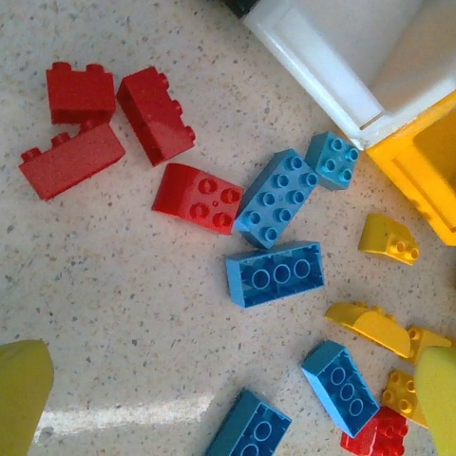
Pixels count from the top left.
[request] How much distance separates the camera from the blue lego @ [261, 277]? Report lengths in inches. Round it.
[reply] Around 10 inches
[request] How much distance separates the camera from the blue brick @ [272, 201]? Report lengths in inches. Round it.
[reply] Around 9 inches
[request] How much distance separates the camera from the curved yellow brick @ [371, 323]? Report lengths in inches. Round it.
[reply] Around 10 inches
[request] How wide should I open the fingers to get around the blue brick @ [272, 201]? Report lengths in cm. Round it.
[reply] Around 4 centimeters
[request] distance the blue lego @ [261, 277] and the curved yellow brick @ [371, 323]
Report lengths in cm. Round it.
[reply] Around 9 centimeters
